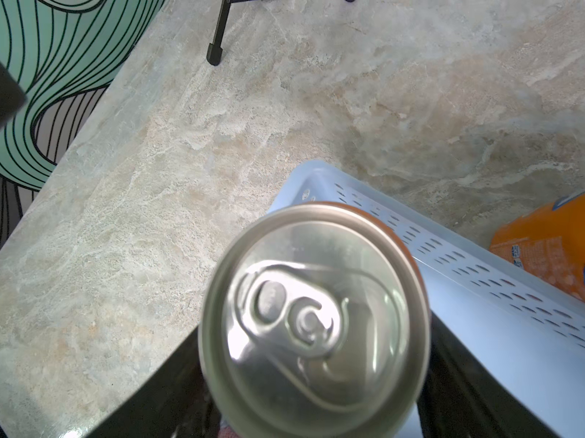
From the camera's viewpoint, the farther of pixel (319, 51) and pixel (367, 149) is pixel (319, 51).
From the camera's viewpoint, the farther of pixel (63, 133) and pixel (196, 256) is pixel (63, 133).
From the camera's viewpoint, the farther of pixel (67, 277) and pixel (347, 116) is pixel (67, 277).
